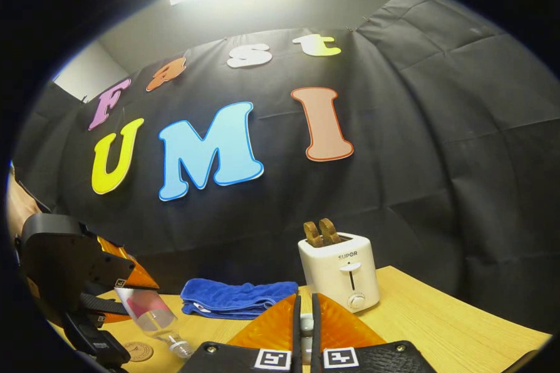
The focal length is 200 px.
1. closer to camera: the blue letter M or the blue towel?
blue towel
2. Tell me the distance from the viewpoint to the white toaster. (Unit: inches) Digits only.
13
